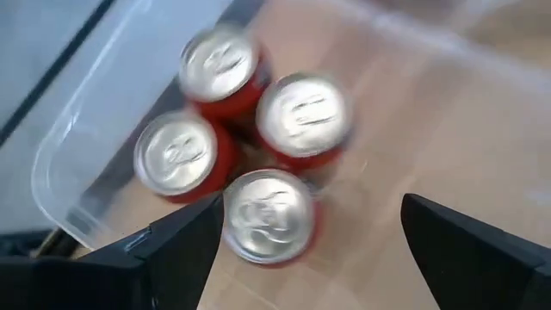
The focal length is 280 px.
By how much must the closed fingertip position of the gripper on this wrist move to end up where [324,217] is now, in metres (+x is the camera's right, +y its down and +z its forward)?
(0.035, 0.040, 0.165)

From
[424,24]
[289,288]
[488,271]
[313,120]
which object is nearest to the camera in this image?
[488,271]

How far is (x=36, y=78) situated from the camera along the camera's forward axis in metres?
0.350

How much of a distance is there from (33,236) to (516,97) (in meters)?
0.531

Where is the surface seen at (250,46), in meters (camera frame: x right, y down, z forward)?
(-0.018, -0.074, 0.184)

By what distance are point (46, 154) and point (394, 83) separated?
405mm

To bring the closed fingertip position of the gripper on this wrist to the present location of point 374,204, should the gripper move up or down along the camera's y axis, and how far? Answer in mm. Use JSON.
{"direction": "down", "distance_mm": 26}

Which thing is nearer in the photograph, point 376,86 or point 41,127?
point 376,86

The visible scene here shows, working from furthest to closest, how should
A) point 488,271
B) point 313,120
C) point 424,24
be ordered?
point 424,24 > point 313,120 > point 488,271

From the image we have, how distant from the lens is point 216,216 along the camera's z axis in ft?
0.321

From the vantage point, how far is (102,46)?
0.345m

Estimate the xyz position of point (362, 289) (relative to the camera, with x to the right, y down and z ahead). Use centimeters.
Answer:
(7.9, 12.3, 25.9)

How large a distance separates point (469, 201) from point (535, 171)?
0.067 metres

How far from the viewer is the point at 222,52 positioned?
0.183 m

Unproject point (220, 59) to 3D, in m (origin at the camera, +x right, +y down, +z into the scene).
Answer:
(-0.037, -0.064, 0.182)

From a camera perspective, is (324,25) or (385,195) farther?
(324,25)

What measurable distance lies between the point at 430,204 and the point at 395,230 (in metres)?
0.191

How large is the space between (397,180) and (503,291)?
22.2cm

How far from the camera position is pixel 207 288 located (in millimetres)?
278

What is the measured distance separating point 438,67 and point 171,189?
28.1cm

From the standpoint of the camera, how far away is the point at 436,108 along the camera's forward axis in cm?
27.9

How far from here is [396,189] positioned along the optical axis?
270 mm

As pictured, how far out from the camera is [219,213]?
0.104m

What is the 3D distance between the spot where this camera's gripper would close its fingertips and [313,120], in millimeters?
71

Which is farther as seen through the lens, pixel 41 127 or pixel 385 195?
pixel 41 127

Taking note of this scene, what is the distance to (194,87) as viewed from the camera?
0.183 m

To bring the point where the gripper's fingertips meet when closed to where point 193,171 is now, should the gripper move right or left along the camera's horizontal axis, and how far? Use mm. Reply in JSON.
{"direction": "left", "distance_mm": 64}
